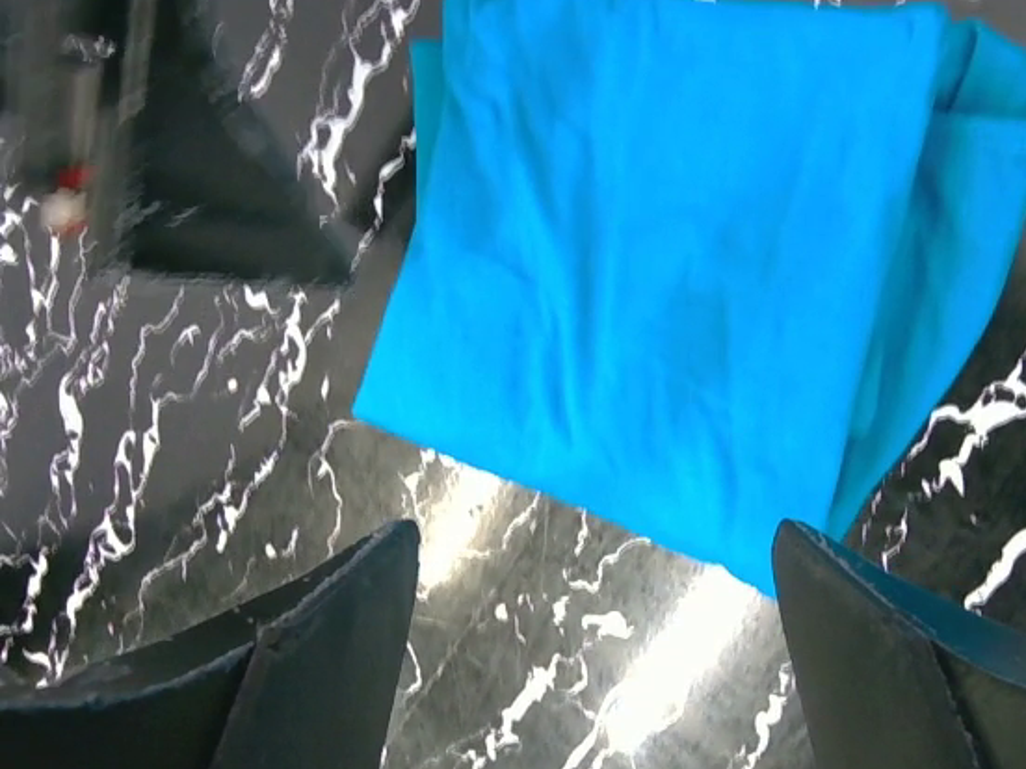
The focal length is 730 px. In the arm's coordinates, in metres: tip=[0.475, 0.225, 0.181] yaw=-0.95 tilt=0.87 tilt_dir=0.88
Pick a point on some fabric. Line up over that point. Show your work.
Fabric: pixel (716, 236)
Spot straight below the gripper: (697, 479)
Error right in the image ≈ 0.006 m
Error up in the image ≈ 0.091 m
Image right, in the arm's axes = (cos(yaw), sin(yaw)) = (cos(-0.95), sin(-0.95)) = (0.582, -0.813)
Image up, in the arm's axes = (-sin(yaw), cos(yaw)) = (0.813, 0.582)
Move = error right × image right + error up × image up = 0.006 × (0.582, -0.813) + 0.091 × (0.813, 0.582) = (0.077, 0.048) m
Target = tip + move = (0.475, 0.225) + (0.077, 0.048) = (0.552, 0.273) m
Distance to move = √(0.077² + 0.048²) = 0.091 m
Lined up to begin with (within 0.02 m)? 0.091 ≥ 0.02, so no
